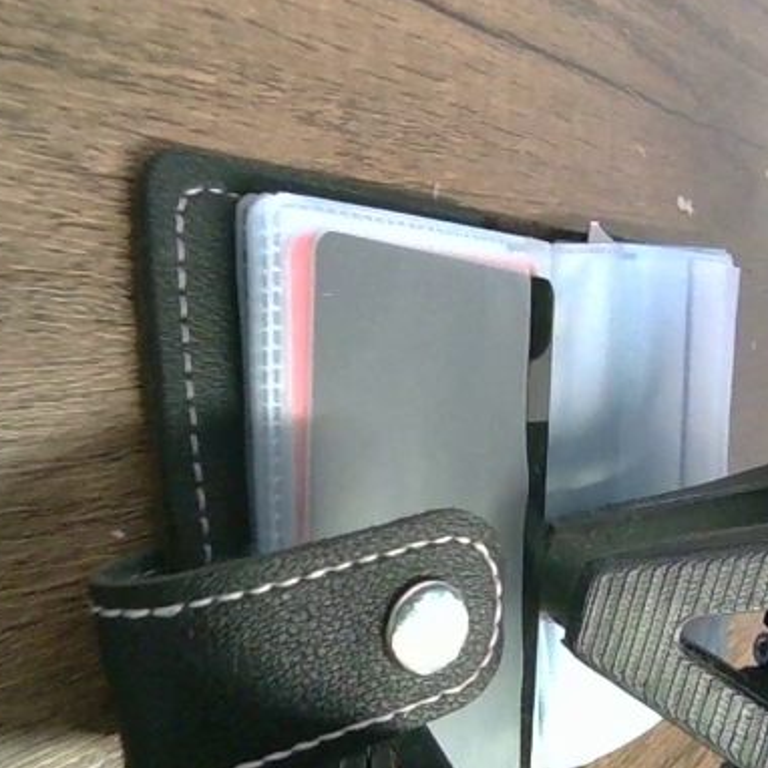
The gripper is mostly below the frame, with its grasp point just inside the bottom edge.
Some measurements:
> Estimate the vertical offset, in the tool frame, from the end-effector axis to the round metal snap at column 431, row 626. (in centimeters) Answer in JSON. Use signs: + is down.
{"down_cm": -2}
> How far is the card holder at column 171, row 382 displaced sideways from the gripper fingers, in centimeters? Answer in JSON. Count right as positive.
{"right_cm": -2}
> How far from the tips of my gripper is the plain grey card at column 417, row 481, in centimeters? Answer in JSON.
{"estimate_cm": 4}
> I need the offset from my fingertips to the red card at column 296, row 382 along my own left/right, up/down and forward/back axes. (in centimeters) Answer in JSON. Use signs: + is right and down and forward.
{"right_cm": -1, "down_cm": -4, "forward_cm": 1}
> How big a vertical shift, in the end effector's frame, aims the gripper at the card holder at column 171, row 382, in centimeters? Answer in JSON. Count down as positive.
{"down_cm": -4}
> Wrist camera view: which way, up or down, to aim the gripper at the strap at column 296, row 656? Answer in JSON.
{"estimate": "up"}
